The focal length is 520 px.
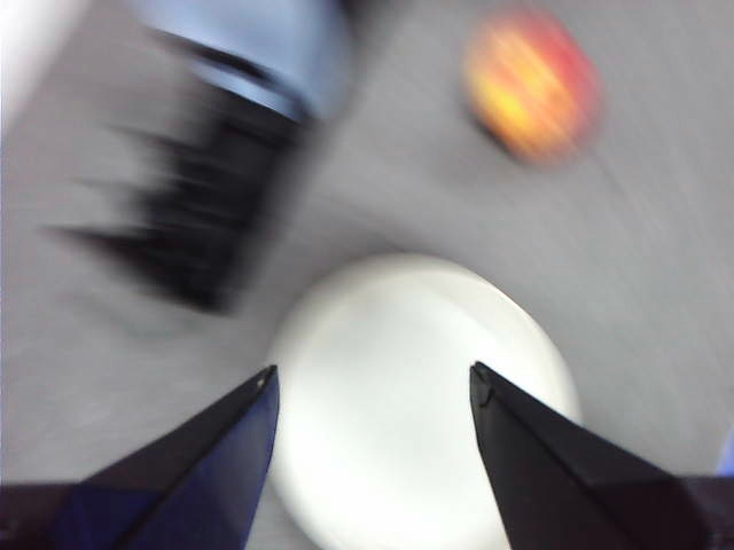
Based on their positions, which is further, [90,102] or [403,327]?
[90,102]

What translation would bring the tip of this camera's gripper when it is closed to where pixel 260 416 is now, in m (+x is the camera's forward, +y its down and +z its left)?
(-0.023, 0.003, 0.024)

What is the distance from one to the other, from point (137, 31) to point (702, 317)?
1.964ft

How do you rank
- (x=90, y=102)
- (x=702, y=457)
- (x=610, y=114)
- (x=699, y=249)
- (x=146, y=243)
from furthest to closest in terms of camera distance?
1. (x=90, y=102)
2. (x=146, y=243)
3. (x=610, y=114)
4. (x=699, y=249)
5. (x=702, y=457)

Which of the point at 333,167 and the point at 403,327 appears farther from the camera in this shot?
the point at 333,167

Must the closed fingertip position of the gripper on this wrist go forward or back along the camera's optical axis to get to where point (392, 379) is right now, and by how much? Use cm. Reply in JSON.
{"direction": "forward", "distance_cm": 24.1}

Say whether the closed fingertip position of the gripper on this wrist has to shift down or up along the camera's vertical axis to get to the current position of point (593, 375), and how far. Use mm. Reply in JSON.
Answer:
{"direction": "down", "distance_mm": 37}

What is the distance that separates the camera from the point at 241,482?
101mm

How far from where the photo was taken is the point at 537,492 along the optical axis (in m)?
0.09

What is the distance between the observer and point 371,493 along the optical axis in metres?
0.36

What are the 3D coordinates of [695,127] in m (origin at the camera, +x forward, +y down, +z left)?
(0.352, -0.100, -0.215)

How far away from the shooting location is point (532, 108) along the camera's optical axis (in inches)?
13.12

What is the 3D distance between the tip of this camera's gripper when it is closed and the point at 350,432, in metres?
0.26

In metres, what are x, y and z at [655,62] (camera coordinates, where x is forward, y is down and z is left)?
(0.370, -0.152, -0.198)

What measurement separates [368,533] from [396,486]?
36 millimetres

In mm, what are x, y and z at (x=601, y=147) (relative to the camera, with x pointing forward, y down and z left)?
(370, -91, -160)

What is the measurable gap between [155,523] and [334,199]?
0.38m

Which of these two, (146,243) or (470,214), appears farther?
(146,243)

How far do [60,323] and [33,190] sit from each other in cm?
16.9

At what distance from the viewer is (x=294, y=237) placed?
0.44 meters

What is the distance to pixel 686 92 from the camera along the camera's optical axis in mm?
359

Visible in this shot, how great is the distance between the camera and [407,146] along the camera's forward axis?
424 millimetres

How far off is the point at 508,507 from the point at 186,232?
39.6 cm

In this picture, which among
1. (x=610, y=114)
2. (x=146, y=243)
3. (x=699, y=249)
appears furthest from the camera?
(x=146, y=243)

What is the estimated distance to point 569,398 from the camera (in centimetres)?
33.0

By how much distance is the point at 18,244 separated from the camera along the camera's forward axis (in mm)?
550

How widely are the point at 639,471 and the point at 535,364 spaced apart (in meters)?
0.27
